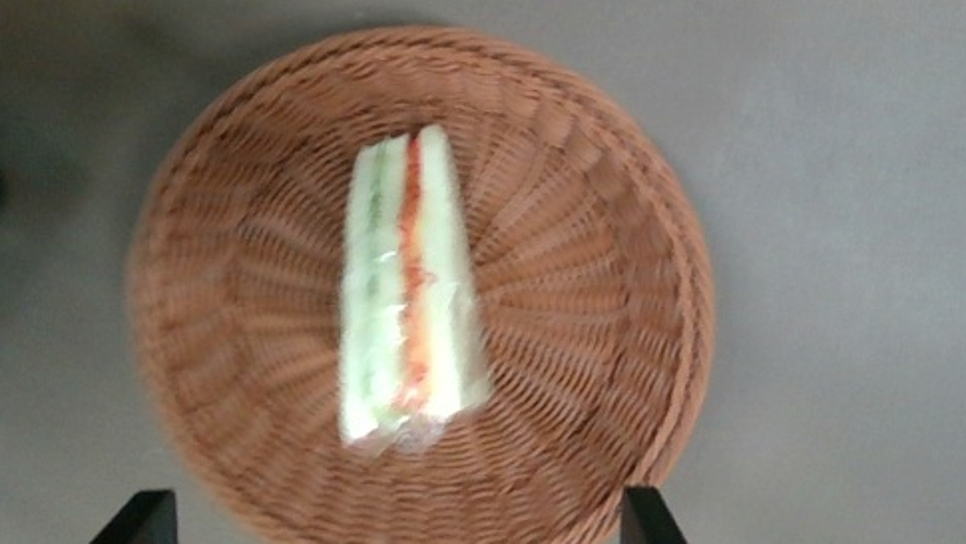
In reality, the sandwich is 2.4 inches wide.
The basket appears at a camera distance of 16.4 inches.
